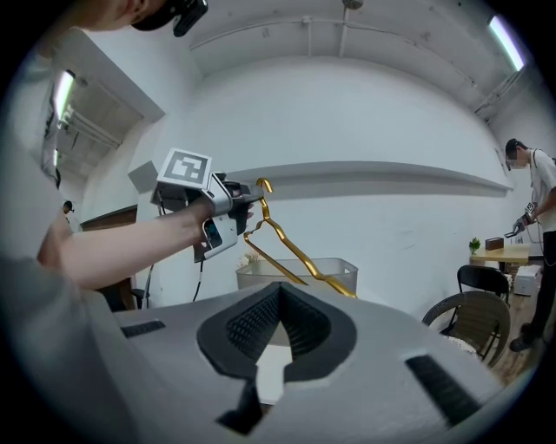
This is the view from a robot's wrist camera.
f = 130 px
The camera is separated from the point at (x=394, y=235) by 0.688 m.
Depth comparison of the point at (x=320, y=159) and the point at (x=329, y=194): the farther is the point at (x=329, y=194).
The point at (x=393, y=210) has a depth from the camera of 0.716 m.
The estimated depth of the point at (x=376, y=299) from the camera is 0.626 m.
